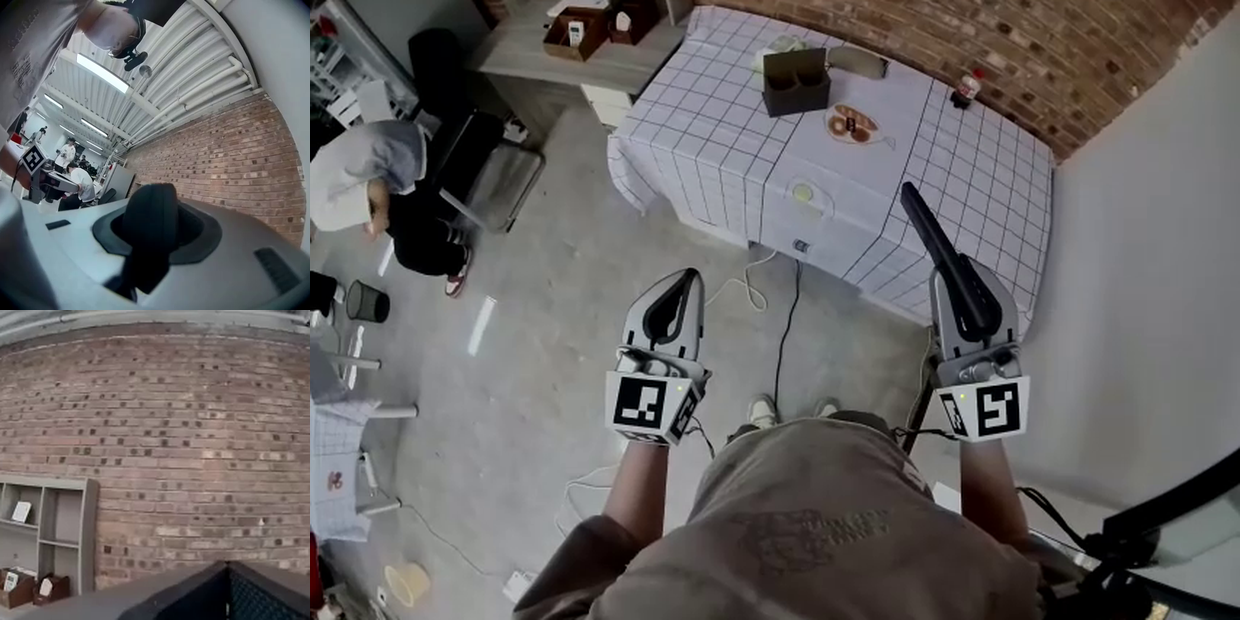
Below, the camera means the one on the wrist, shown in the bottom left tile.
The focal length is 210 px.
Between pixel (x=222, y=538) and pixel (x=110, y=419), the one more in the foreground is pixel (x=222, y=538).
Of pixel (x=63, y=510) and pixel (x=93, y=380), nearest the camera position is pixel (x=63, y=510).
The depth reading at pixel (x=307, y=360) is 43 inches.
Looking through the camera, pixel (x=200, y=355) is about 50 inches away.
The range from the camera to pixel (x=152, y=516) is 42 inches.
